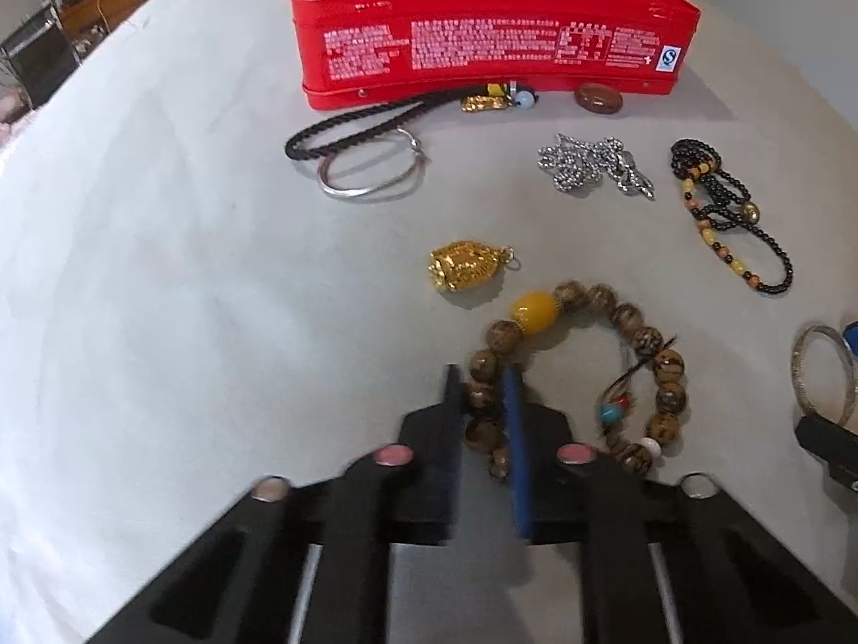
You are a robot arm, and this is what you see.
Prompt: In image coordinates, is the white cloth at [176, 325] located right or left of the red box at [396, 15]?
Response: left

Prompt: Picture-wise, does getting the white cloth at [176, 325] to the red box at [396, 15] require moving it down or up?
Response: up

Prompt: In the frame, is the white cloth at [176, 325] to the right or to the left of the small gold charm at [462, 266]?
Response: left

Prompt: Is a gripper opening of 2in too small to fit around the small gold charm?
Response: no

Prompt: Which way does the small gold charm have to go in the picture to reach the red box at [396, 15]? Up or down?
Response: up

